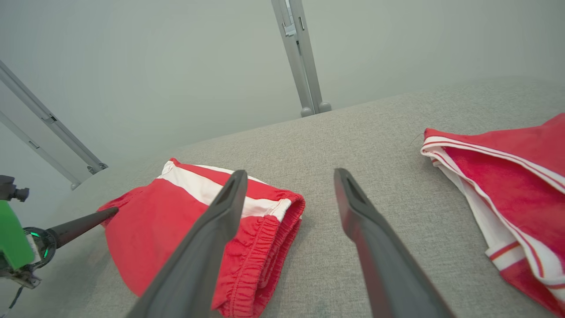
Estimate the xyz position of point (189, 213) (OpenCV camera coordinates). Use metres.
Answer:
(-0.120, 0.073, 0.278)

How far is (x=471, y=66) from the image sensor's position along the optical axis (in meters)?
0.632

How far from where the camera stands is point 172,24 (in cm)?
61.8

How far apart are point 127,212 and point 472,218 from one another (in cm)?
41.3

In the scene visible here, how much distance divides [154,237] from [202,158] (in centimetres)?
20.0

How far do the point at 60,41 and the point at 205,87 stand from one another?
0.482 m

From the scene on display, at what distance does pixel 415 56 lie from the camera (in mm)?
632

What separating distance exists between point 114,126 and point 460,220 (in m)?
1.090

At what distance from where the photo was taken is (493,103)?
306 millimetres

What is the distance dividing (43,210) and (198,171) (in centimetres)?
85.7

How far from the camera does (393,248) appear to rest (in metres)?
0.066

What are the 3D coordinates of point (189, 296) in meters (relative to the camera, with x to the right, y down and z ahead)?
(-0.025, 0.037, 0.057)

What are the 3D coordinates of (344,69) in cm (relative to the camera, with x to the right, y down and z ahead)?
(19.4, -27.6, 67.2)

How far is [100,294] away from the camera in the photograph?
255mm

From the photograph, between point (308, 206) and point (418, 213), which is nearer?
point (418, 213)

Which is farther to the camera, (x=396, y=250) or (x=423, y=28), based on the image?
(x=423, y=28)

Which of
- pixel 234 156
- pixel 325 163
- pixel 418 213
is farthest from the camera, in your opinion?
pixel 234 156

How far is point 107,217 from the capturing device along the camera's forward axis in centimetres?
30.4

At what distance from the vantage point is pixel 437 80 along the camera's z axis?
0.667 metres

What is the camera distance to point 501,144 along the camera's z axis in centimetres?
21.3

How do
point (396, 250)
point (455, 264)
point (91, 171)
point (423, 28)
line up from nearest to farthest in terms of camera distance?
point (396, 250)
point (455, 264)
point (423, 28)
point (91, 171)

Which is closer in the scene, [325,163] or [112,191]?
[325,163]

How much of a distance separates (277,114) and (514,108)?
1.988 feet
